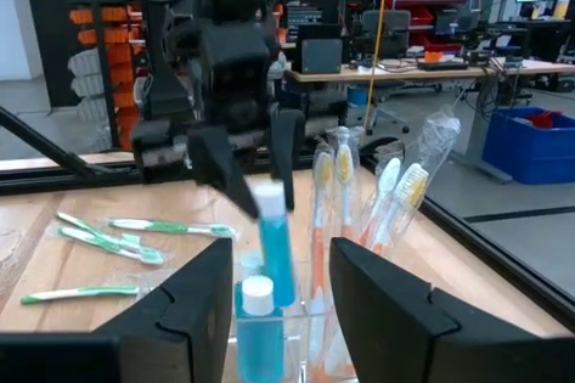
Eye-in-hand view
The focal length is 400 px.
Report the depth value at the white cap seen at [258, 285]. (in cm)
27.9
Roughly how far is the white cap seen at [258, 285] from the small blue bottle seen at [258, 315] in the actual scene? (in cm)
2.1
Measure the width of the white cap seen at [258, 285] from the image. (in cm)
2.1
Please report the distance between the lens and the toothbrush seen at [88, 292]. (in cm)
41.7
